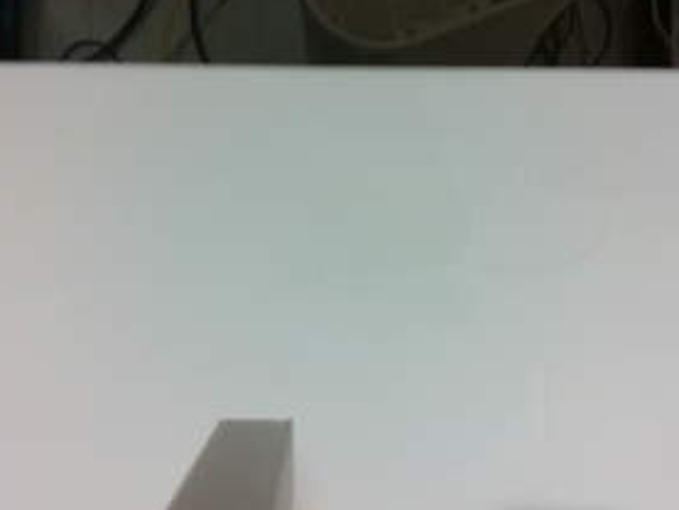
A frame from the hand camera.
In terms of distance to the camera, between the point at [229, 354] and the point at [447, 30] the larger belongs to the point at [447, 30].
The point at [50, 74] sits 14.9 inches from the camera.
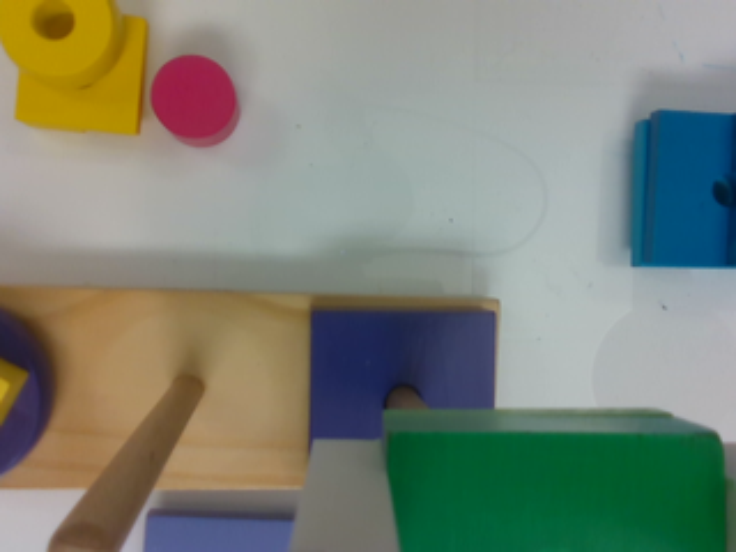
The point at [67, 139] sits 12.5 inches from the camera.
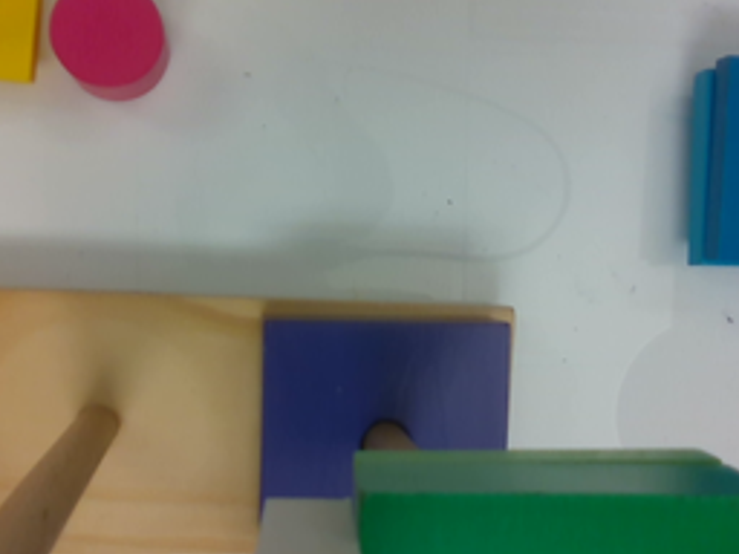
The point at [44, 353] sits 11.0 inches from the camera.
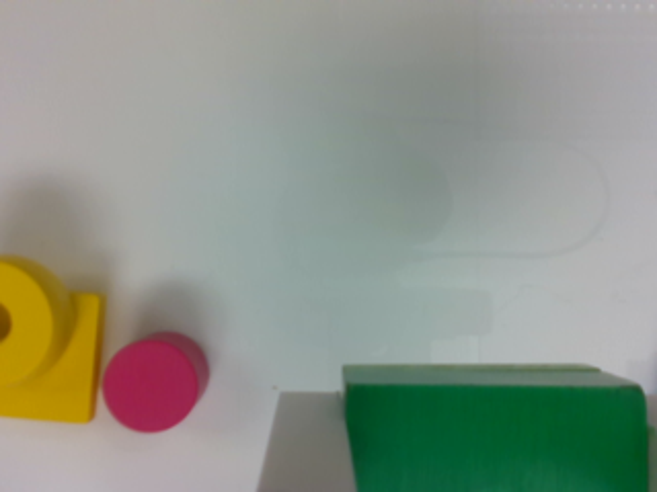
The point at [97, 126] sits 10.1 inches from the camera.
